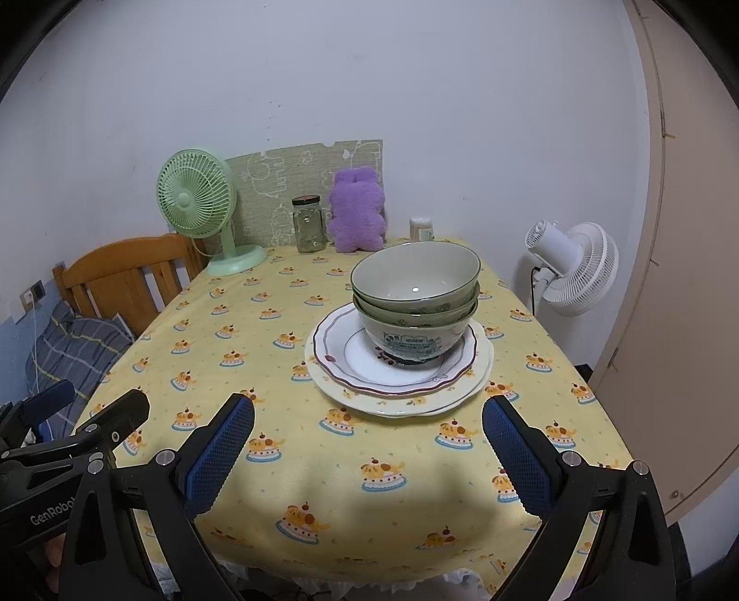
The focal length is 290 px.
Operator: How far back from the lens is the purple plush toy at pixel (357, 211) (cm)?
Robot: It's about 64.4 cm away.
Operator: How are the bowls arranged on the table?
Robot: Stacked inside one another
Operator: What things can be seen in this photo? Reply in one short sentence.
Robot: There are stacked bowls on plates, a glass jar, a purple plush-looking object, two fans, a wooden chair and a table with a yellow patterned cloth.
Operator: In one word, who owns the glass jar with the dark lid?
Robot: Unknown
